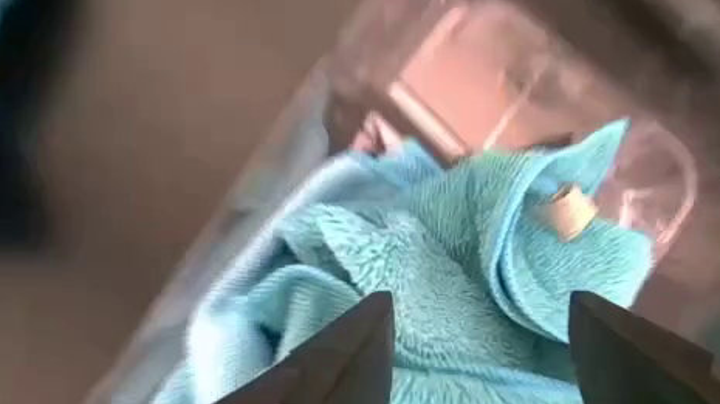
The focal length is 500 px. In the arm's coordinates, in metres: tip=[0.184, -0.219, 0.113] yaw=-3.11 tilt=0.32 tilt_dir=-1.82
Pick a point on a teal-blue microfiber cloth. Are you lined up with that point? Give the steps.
Teal-blue microfiber cloth: pixel (431, 234)
Spot straight below the gripper: (451, 274)
Gap right in the image ≈ -0.007 m
Gap up in the image ≈ 0.013 m
Image right, in the arm's axes = (cos(yaw), sin(yaw)) = (cos(-3.11), sin(-3.11)) = (-1.000, -0.032)
Image up, in the arm's axes = (-sin(yaw), cos(yaw)) = (0.032, -1.000)
Move = gap right * image right + gap up * image up = -0.007 * (-1.000, -0.032) + 0.013 * (0.032, -1.000) = (0.007, -0.013) m
Goal = tip + move = (0.184, -0.219) + (0.007, -0.013) = (0.191, -0.232) m
Distance to move = sqrt(0.007^2 + (-0.013)^2) = 0.015 m
Lined up (within 0.02 m)? 0.015 < 0.02, so yes
